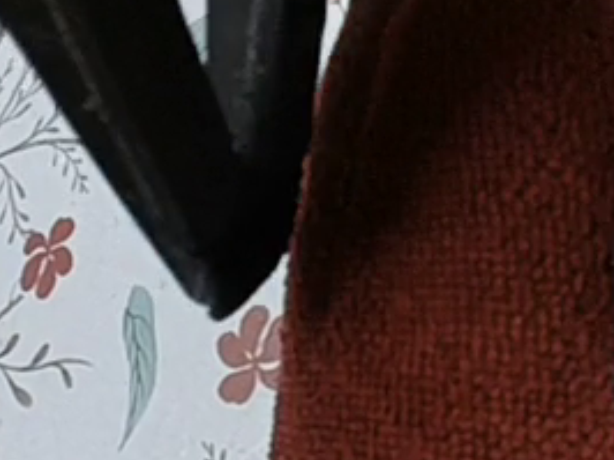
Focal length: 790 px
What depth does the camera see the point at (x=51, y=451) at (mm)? 160 millimetres
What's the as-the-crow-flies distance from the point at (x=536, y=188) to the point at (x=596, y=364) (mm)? 17 millimetres
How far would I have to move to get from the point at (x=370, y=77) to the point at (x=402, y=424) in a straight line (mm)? 35 millimetres
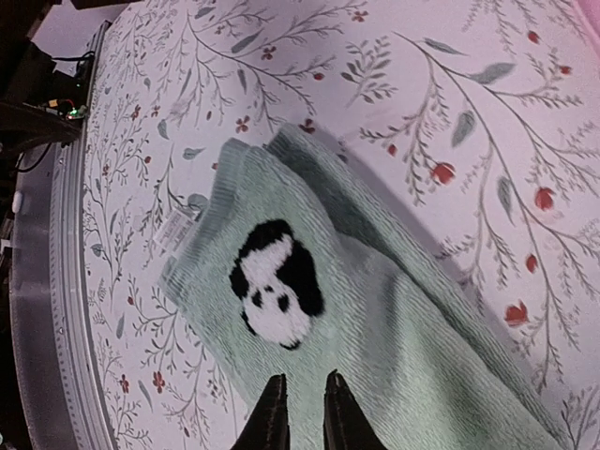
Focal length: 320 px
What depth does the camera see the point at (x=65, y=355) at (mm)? 324 millimetres
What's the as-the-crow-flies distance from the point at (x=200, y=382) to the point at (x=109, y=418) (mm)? 178 millimetres
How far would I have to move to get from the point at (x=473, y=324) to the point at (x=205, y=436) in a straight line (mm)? 197 millimetres
